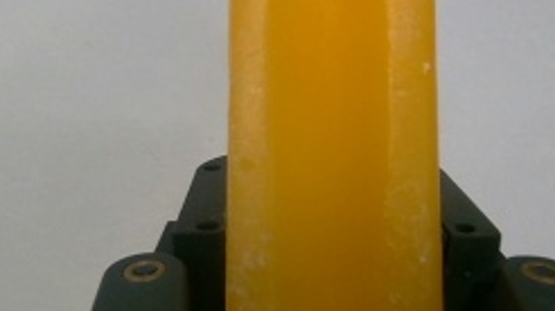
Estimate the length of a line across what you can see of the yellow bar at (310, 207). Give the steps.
Actual size ≈ 3.2 cm
Endpoints: (228, 207), (438, 207)
Apparent size = 438 - 228 = 210 px
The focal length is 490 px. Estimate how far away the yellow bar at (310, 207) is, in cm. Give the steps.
Depth = focal length × actual size / apparent size = 490 × 3.2 / 210 = 7.5 cm
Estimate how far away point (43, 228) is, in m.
0.161
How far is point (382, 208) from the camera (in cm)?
7.3
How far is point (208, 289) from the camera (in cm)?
8.4
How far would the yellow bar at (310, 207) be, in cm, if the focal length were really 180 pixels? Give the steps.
Depth = focal length × actual size / apparent size = 180 × 3.2 / 210 = 2.7 cm
